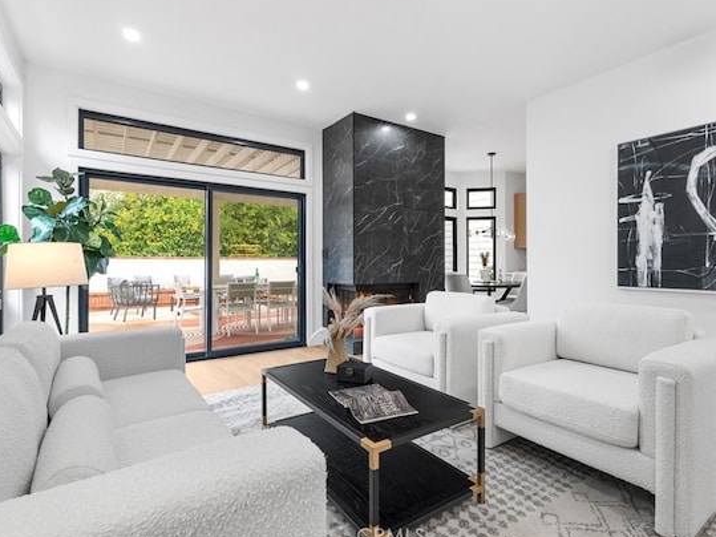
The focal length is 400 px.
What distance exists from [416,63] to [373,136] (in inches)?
51.6

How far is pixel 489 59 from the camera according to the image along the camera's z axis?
3309 mm

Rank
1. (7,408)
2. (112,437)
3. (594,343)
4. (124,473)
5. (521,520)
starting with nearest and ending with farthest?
(124,473) < (7,408) < (112,437) < (521,520) < (594,343)

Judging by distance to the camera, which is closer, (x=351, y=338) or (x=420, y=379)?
(x=420, y=379)

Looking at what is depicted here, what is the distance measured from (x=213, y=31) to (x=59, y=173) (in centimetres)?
165

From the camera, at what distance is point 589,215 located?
3592 millimetres

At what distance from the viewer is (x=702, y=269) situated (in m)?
2.86

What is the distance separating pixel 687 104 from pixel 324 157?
3.61m

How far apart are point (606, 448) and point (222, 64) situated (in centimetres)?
380

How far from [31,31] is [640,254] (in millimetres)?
4984

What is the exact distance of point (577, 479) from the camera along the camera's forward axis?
6.34 feet

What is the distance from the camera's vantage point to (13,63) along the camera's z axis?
3.16 meters

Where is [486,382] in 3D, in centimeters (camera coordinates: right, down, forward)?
(71, 63, 220)

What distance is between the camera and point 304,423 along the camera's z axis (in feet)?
7.64

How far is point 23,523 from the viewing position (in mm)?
631

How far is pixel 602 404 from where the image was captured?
66.6 inches

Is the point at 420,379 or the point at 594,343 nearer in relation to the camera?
the point at 594,343

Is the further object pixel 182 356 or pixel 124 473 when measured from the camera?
pixel 182 356

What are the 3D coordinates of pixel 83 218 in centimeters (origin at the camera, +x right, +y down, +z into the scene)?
(-218, -40, 330)

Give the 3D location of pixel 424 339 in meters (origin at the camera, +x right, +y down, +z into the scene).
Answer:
(0.51, 0.55, 3.08)

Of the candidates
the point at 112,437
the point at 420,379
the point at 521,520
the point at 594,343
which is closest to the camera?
the point at 112,437

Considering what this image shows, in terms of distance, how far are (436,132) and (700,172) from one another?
2980 millimetres

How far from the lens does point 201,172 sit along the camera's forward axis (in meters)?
4.33
